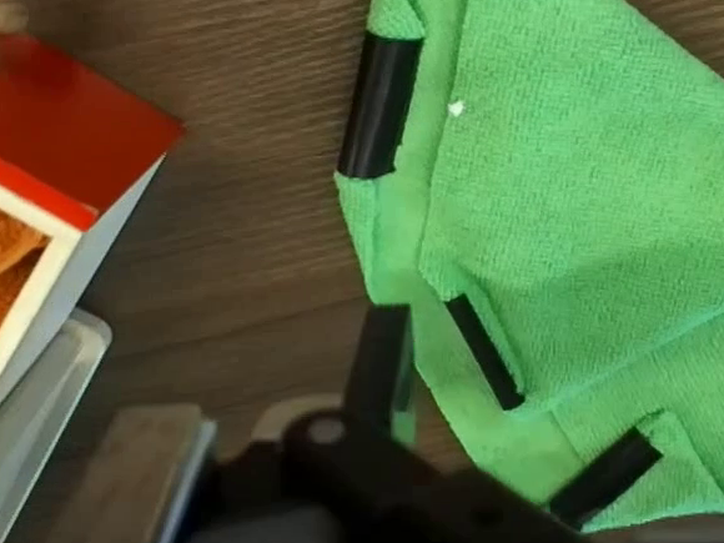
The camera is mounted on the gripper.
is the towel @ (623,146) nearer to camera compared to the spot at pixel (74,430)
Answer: Yes.
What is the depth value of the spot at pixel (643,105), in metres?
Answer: The spot at pixel (643,105) sits about 0.277 m away.
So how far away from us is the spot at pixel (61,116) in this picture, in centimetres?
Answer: Approximately 27.6 cm.
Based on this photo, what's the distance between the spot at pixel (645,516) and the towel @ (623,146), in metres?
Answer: Roughly 0.134 m in a straight line.
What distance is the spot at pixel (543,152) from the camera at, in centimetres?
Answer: I'd say 29.1 cm.
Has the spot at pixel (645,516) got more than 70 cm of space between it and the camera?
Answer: No.
